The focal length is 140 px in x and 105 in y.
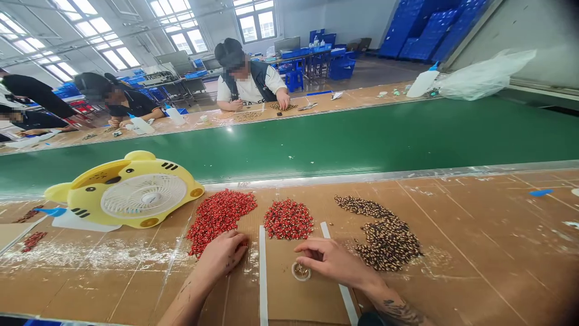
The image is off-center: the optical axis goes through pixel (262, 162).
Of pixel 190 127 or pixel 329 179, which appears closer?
pixel 329 179

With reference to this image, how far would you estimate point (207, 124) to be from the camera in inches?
40.81

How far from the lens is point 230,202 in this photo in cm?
46.6

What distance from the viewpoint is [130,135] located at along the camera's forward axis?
3.973ft

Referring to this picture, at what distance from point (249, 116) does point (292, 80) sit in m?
2.731

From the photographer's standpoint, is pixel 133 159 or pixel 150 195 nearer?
pixel 133 159

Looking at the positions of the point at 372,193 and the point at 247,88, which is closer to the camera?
the point at 372,193

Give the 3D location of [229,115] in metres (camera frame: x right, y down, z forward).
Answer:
(-0.254, -0.481, 1.097)

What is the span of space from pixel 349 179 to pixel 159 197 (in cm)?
60.0

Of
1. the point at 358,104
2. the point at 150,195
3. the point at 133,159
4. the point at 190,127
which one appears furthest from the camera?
the point at 190,127

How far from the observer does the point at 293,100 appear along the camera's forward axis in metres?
1.107

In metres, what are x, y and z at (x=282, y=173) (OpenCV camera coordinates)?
(0.086, 0.065, 0.587)

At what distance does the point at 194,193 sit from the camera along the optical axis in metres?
0.496

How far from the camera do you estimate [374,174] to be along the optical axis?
483 mm

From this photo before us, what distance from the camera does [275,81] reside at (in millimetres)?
1071

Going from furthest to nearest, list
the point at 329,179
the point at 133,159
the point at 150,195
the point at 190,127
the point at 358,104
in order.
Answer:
1. the point at 190,127
2. the point at 358,104
3. the point at 329,179
4. the point at 150,195
5. the point at 133,159

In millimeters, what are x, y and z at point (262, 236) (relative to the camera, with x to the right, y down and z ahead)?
(0, 271, 390)

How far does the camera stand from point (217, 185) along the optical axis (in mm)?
560

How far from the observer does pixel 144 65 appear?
4.041m

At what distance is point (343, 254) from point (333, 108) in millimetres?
965

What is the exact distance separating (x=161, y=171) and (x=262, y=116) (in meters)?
0.780

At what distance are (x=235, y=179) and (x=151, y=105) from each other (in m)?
1.561

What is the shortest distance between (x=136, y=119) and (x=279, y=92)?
1.040m
